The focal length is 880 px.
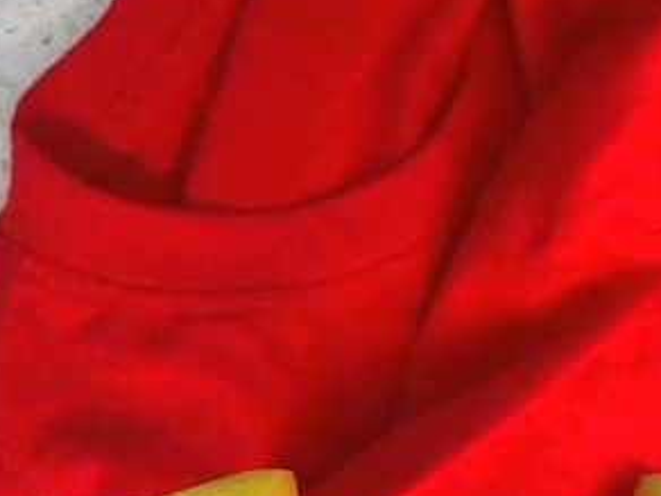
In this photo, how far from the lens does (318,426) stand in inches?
8.13

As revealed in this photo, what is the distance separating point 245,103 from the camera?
0.678ft

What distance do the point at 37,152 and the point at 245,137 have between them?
4.4 centimetres

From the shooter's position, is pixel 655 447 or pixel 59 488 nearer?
pixel 59 488

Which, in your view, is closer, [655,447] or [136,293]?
[136,293]

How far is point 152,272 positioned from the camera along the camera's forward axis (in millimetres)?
195

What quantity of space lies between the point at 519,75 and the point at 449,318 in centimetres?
6.4

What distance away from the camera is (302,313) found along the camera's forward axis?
20.7 centimetres

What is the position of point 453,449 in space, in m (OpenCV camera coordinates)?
(0.027, 0.043, 0.188)

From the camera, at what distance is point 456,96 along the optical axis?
0.710ft

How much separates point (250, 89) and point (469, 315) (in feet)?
0.240

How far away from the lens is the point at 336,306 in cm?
21.0

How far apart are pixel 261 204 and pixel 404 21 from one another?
5.7 centimetres

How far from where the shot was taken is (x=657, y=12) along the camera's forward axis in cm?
18.1

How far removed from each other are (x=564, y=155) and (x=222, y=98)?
7.9cm

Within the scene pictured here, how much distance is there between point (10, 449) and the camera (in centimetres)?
19.6

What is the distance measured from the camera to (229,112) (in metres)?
0.205

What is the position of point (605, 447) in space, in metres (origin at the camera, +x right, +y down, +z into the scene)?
(0.069, 0.050, 0.216)

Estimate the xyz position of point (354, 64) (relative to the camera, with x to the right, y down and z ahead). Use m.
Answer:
(0.006, -0.044, 0.213)

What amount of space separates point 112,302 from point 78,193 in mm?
24

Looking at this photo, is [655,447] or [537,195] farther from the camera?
[655,447]
